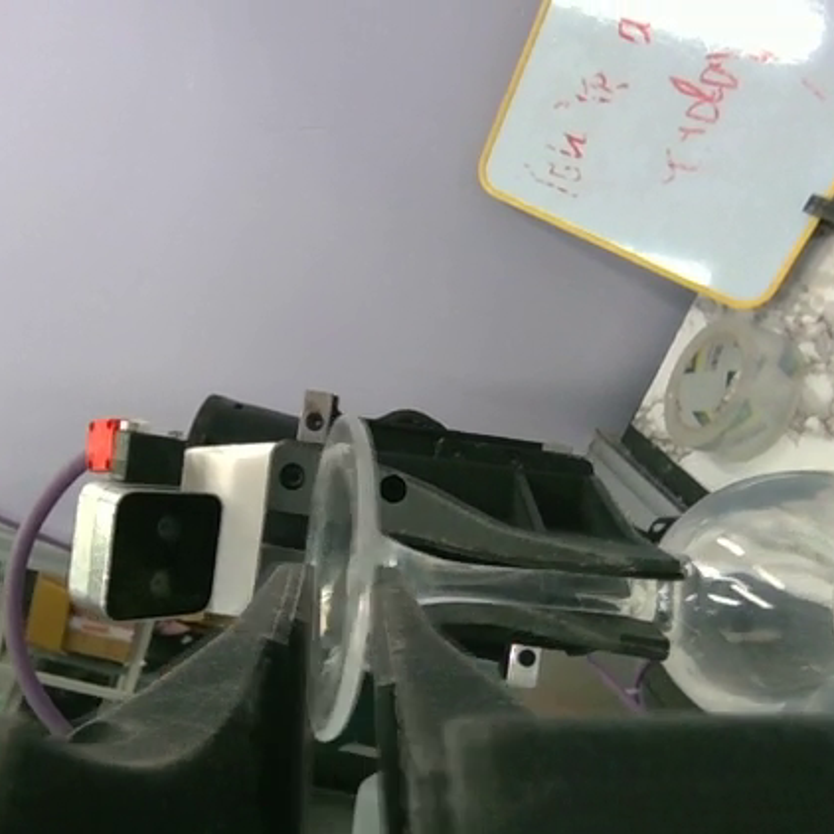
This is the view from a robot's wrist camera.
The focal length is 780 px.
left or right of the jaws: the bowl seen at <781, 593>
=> right
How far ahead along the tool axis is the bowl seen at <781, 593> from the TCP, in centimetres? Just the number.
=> 1.2
